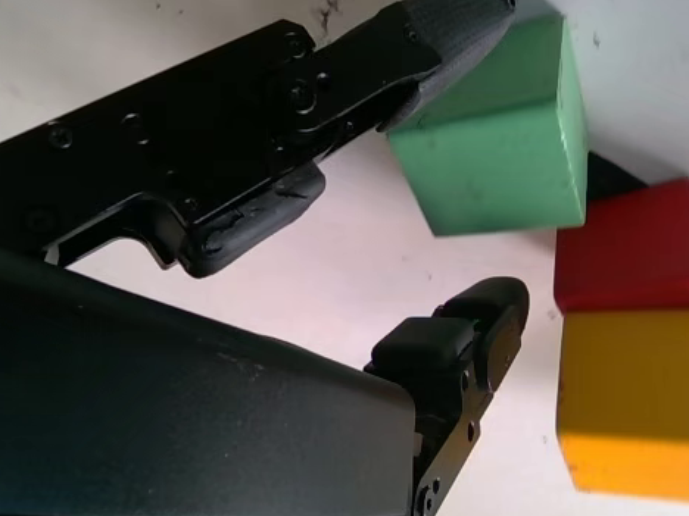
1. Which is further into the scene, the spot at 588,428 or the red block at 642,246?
The red block at 642,246.
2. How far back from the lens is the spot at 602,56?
Depth: 18.3 centimetres.
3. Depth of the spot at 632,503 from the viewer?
It's 40.7 centimetres away.
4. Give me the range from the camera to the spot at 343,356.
It's roughly 36.6 centimetres from the lens.
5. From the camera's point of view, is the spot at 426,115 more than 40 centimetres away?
nope
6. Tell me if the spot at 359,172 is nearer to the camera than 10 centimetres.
nope
